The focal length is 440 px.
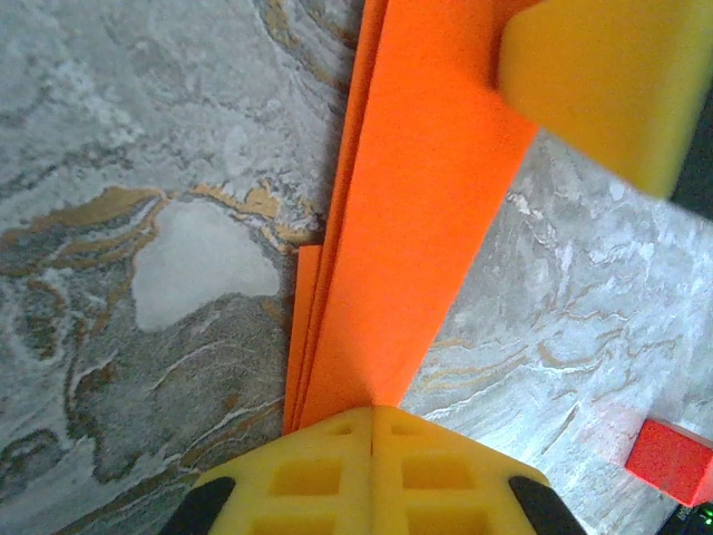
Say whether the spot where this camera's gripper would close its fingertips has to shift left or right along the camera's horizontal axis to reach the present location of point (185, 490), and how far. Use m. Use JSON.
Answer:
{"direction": "left", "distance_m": 0.031}

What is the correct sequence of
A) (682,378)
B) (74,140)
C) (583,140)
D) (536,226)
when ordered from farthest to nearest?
(682,378) → (536,226) → (583,140) → (74,140)

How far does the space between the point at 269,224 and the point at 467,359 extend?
6.6cm

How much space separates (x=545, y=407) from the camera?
0.147 metres

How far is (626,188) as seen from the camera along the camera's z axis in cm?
13.9

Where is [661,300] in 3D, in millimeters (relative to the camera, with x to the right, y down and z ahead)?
(130, 14, 188)

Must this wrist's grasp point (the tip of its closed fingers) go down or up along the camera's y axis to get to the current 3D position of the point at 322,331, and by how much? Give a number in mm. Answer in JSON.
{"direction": "up", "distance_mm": 24}

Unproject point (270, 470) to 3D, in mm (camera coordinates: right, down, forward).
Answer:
(-14, 31, 66)

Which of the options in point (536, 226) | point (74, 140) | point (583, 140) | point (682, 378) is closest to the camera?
point (74, 140)

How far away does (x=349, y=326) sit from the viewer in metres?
0.080

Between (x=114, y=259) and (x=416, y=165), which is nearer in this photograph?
(x=114, y=259)

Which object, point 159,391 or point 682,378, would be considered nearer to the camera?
point 159,391

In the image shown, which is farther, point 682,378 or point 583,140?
point 682,378

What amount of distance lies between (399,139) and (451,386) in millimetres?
64

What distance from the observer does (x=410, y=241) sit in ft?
0.274

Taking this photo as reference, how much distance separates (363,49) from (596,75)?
0.117ft

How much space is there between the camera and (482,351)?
114 mm

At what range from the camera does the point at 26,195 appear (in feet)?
0.160

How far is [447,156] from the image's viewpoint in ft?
0.272

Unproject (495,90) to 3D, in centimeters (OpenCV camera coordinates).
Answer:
(2.6, -3.5, 8.5)

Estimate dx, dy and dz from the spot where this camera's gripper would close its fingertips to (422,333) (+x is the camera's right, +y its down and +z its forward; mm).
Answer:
(12, -21, 1)

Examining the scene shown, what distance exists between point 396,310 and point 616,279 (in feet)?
0.351

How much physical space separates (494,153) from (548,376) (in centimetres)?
8.5

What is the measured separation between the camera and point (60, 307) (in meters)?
0.054

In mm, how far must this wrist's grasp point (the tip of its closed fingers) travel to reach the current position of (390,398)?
9

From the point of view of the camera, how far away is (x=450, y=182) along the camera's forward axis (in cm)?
8.5

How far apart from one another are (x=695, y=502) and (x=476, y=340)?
19.0 centimetres
